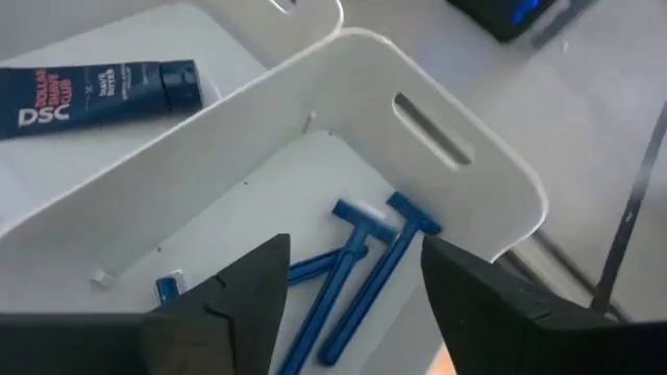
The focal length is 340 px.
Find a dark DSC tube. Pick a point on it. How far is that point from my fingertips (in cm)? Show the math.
Where the fingertips would meet: at (363, 247), depth: about 10.9 cm
Dark DSC tube: at (99, 94), depth: about 18.1 cm
Ahead = object depth - fingertip depth = 18.1 - 10.9 = 7.2 cm
Right of the fingertips: about -13.6 cm
Down from the fingertips: about -7.0 cm
Distance = sqrt(ahead^2 + right^2 + down^2) = sqrt(7.2^2 + (-13.6)^2 + (-7.0)^2) = 16.9 cm
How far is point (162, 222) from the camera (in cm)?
16.1
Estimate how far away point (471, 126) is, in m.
0.18
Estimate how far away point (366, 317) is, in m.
0.19
